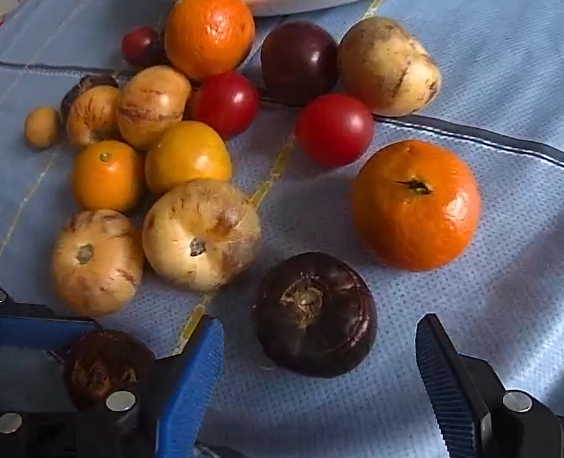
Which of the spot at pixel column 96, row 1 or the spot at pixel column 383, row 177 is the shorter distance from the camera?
The spot at pixel column 383, row 177 is nearer.

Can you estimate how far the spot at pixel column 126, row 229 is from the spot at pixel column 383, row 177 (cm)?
Around 11cm, point to point.

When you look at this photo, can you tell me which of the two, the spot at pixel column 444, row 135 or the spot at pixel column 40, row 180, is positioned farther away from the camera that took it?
Looks like the spot at pixel column 40, row 180.

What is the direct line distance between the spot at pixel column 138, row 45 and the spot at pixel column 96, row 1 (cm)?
About 18cm apart.

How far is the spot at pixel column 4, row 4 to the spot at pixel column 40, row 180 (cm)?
Best guess: 125cm.

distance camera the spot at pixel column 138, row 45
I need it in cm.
The spot at pixel column 138, row 45 sits about 23cm away.

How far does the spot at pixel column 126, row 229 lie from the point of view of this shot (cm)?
Approximately 16cm.

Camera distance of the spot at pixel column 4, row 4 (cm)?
About 94cm.

